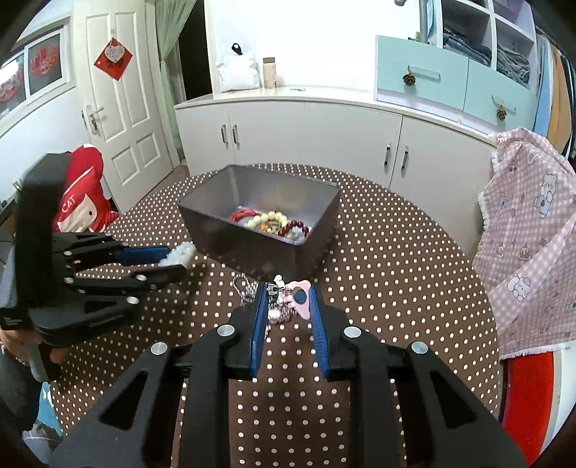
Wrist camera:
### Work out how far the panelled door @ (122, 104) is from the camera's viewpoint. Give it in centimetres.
roughly 121.3 centimeters

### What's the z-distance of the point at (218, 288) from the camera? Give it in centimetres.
roughly 20.9 centimeters

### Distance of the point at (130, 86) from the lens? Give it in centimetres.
roughly 120.6 centimeters

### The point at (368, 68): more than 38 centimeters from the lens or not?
yep

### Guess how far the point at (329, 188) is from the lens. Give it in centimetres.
roughly 21.6 centimeters

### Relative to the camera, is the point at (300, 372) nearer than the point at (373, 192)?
yep

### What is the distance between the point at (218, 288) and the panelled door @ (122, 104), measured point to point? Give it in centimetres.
roughly 196.2 centimeters

